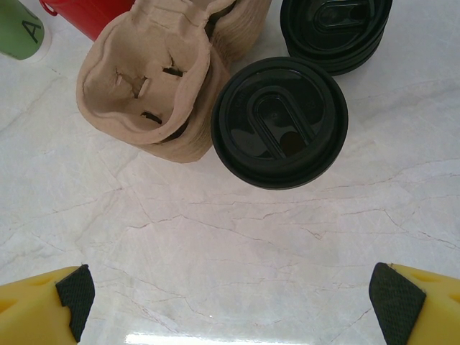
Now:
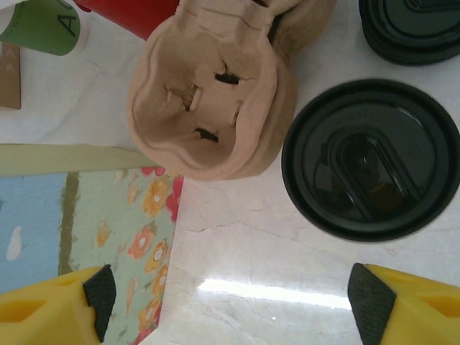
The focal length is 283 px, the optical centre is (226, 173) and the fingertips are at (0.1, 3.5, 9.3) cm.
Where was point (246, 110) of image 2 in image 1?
[183, 84]
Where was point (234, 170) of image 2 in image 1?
[171, 132]
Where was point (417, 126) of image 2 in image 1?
[312, 85]
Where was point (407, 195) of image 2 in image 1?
[306, 137]
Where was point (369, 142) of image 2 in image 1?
[277, 99]
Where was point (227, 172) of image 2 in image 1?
[164, 134]
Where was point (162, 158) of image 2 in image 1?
[106, 125]
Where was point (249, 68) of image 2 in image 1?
[191, 59]
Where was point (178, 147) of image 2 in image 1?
[122, 116]
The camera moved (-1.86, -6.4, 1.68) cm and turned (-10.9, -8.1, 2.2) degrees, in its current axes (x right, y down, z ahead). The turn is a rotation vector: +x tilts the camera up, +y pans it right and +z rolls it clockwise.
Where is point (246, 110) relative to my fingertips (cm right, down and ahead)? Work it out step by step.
In image 1: (183, 84)
Lens distortion: small
With the camera's turn undone = (183, 84) rotated by (10.9, 8.1, -2.2) degrees = (217, 23)
Shift in y = 23 - 110 = -87 px
Pixels from centre = 23 - 173 = -150 px
Depth = (focal length · move down - pixels from centre · move ahead) / shift = (283 · (-6.4) - (-150) · 1.68) / (-87) = (-1811.2 - (-252)) / (-87) = -1559.2 / (-87) = 17.9 cm
Right of the camera = (x - centre x) · depth / focal length = (246 - 226) · 17.9 / 283 = 1.3 cm
Down from the camera = (y - centre y) · depth / focal length = (110 - 173) · 17.9 / 283 = -4.0 cm
From the fingertips = (right, down, depth) - fingertips = (1.3, -4.0, 17.9) - (0.1, 3.5, 9.3) = (1.2, -7.5, 8.6) cm
Between the fingers? no
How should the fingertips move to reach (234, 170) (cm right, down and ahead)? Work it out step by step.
In image 1: (171, 132)
Lens distortion: small
With the camera's turn undone = (171, 132) rotated by (10.9, 8.1, -2.2) degrees = (208, 77)
Shift in y = 77 - 170 = -93 px
Pixels from centre = 77 - 173 = -96 px
Depth = (focal length · move down - pixels from centre · move ahead) / shift = (283 · (-6.4) - (-96) · 1.68) / (-93) = (-1811.2 - (-161.28)) / (-93) = -1649.92 / (-93) = 17.7 cm
Right of the camera = (x - centre x) · depth / focal length = (234 - 226) · 17.7 / 283 = 0.5 cm
Down from the camera = (y - centre y) · depth / focal length = (170 - 173) · 17.7 / 283 = -0.2 cm
From the fingertips = (right, down, depth) - fingertips = (0.5, -0.2, 17.7) - (0.1, 3.5, 9.3) = (0.4, -3.7, 8.4) cm
Between the fingers? no
